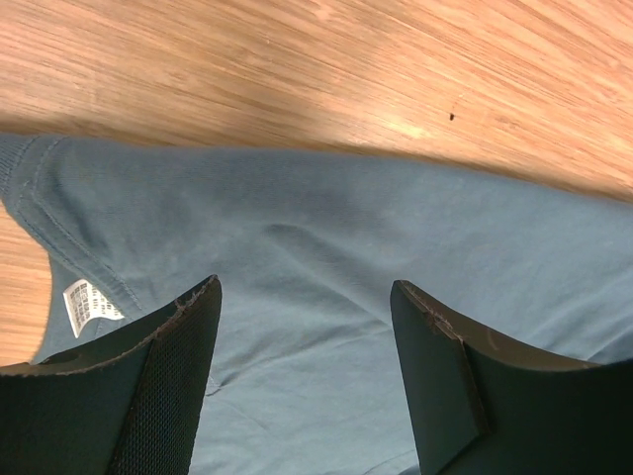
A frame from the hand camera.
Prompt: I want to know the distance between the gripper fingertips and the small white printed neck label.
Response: ~11.1 centimeters

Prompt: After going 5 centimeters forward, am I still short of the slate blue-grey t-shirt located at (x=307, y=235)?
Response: no

